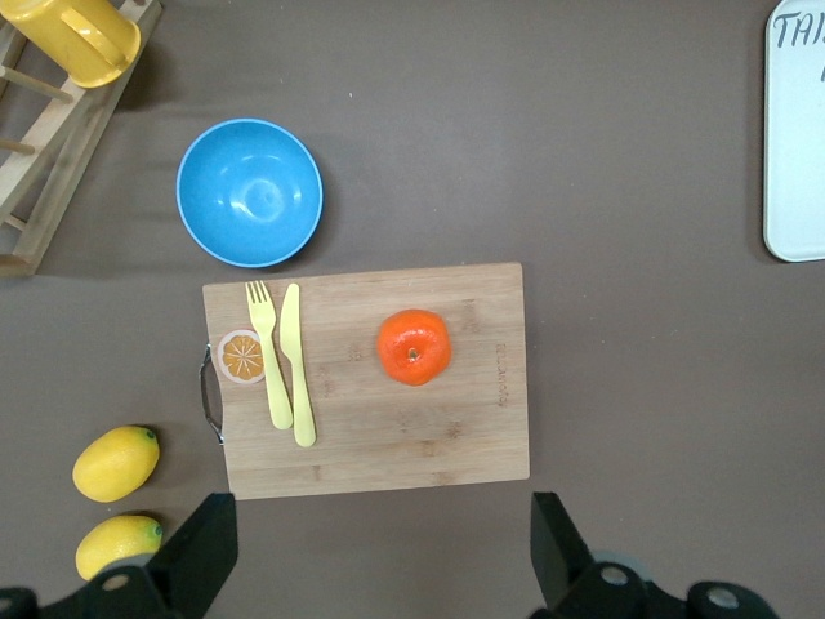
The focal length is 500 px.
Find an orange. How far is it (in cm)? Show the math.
Pixel: (414, 344)
Endpoints: (413, 310), (413, 384)
Size in pixels = 384 - 310 = 74 px
True size ≈ 7.2 cm
Distance from the camera = focal length · true size / size in pixels = 500 · 7.2 / 74 = 48.6 cm
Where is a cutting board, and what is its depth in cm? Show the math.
Pixel: (391, 435)
Endpoints: (221, 392), (525, 370)
Size in pixels = √((525 - 221)² + (392 - 370)²) = 305 px
True size ≈ 32.4 cm
Distance from the camera = focal length · true size / size in pixels = 500 · 32.4 / 305 = 53.1 cm
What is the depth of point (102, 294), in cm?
52.5
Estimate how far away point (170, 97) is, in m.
0.498
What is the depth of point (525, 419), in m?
0.538
